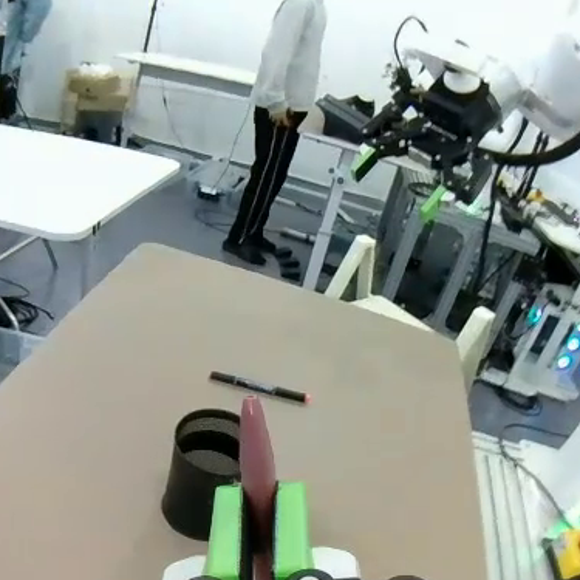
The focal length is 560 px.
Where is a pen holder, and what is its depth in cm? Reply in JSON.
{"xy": [206, 435], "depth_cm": 53.7}
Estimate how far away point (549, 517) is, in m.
0.844
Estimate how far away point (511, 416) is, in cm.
240.4
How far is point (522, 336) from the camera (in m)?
2.567
